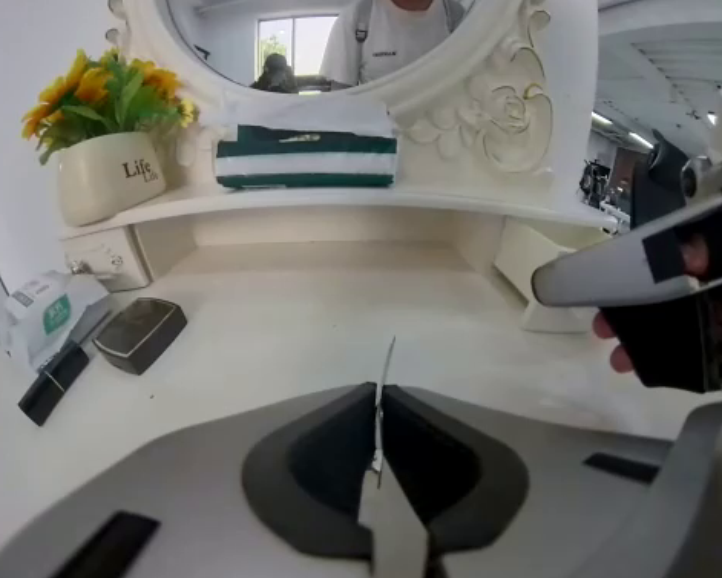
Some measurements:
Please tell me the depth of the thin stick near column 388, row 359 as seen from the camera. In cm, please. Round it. ~15 cm
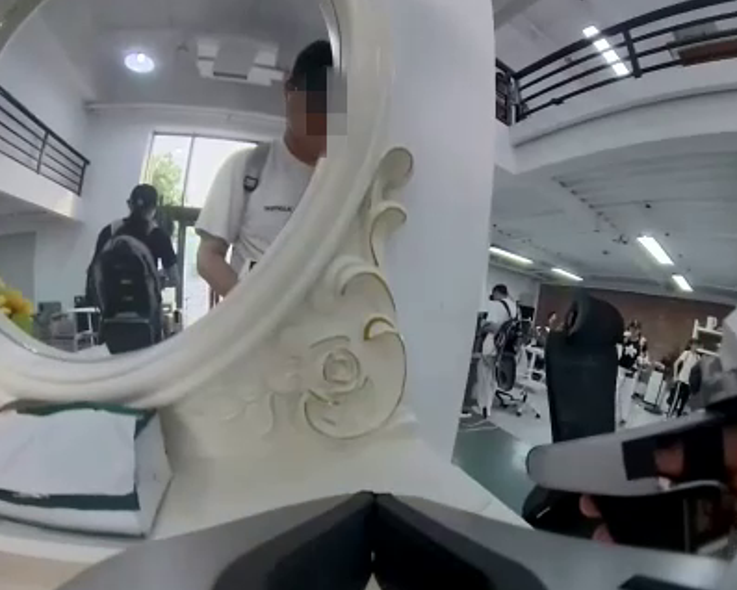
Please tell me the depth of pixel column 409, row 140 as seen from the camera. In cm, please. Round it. ~33 cm
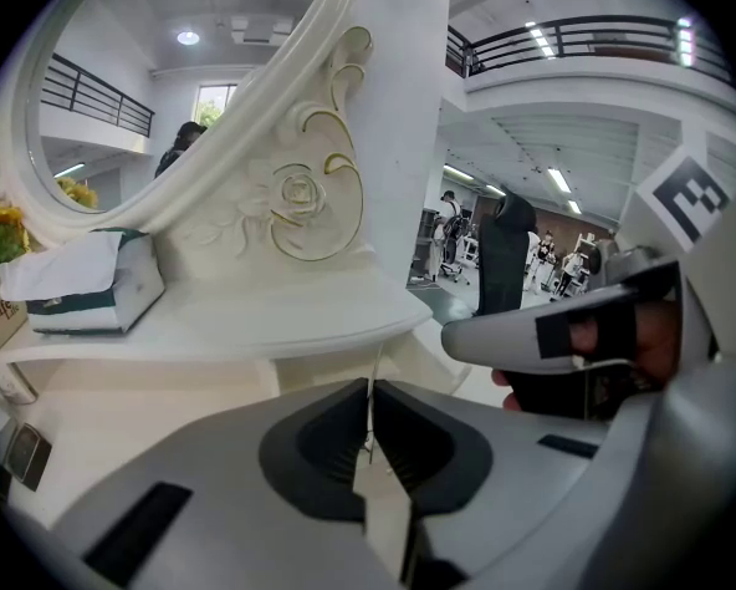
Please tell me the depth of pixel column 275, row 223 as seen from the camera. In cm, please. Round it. ~19 cm
